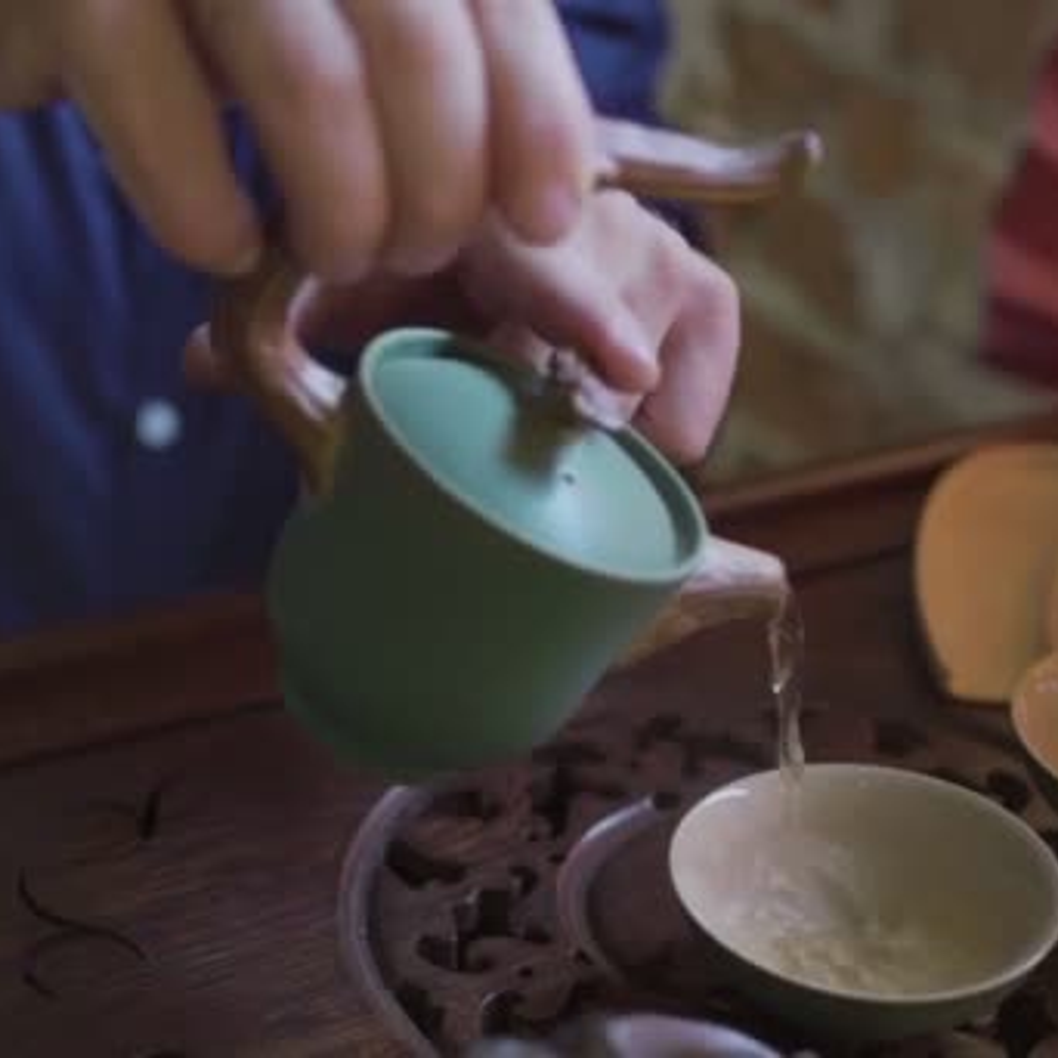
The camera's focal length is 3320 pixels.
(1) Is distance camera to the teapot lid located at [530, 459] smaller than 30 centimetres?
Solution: no
